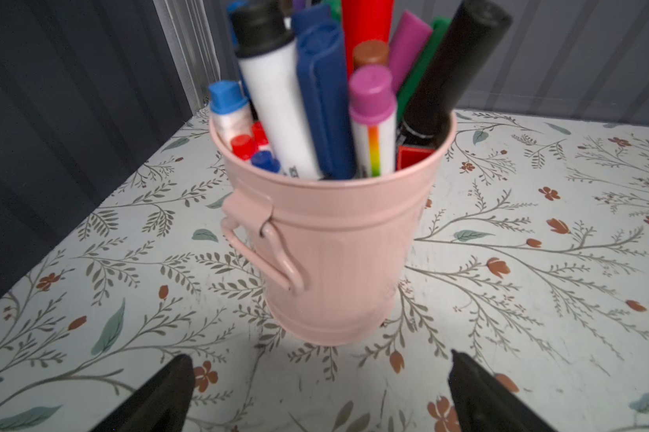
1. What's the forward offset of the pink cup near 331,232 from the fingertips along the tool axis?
approx. 12 millimeters
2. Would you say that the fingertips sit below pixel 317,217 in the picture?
yes
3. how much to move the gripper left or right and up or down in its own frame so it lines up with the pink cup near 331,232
right by 4 millimeters; up by 45 millimeters
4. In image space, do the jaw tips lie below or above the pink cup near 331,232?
below
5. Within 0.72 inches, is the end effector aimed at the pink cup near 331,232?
no
